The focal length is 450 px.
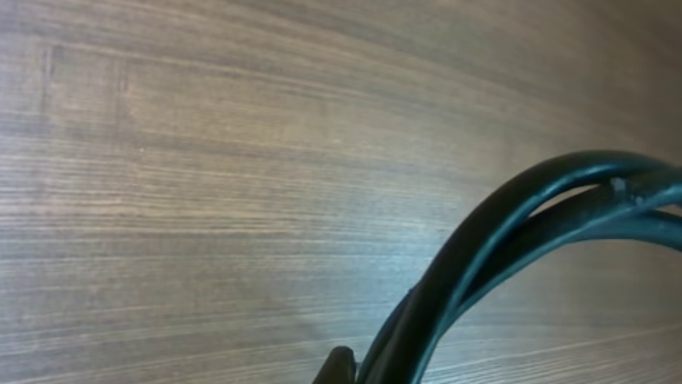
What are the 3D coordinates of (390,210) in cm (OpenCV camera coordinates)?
(4.1, 1.5, 36.6)

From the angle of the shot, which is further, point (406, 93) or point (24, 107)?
point (406, 93)

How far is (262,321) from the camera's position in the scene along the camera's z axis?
31.3 centimetres

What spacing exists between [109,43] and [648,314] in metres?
0.67

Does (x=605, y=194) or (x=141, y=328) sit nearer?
(x=605, y=194)

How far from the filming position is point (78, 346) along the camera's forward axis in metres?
0.26

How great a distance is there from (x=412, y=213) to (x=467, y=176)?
2.88 inches

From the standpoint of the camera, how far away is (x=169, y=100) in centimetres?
28.7

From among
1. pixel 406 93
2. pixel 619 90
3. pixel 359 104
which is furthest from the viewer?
pixel 619 90

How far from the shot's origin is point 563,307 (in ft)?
1.57

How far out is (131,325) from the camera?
0.897 ft

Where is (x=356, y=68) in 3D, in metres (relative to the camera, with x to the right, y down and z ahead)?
(0.013, -0.096, 0.354)

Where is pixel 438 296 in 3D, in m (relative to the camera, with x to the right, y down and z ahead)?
(0.016, 0.017, 0.073)

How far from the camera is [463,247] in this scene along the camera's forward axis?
76 millimetres

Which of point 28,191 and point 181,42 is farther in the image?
point 181,42

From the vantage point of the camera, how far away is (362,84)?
1.168 ft

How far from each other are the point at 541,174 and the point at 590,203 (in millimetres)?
10

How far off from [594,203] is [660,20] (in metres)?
0.69

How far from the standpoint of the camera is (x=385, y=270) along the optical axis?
14.32 inches

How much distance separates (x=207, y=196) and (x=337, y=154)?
101 millimetres

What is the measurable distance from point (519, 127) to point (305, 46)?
239 mm

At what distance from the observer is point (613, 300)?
0.53 metres

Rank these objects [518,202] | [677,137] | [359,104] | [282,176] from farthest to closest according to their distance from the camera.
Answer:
[677,137] > [359,104] > [282,176] > [518,202]
